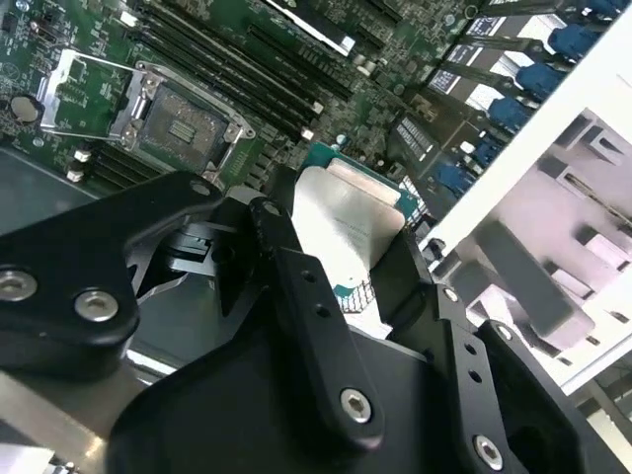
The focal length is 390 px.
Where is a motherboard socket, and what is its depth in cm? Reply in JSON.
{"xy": [183, 129], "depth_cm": 32.0}
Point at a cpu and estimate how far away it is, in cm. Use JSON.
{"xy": [346, 222], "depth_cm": 14.1}
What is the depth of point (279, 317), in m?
0.080
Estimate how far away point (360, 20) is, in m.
0.283
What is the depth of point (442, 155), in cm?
21.8
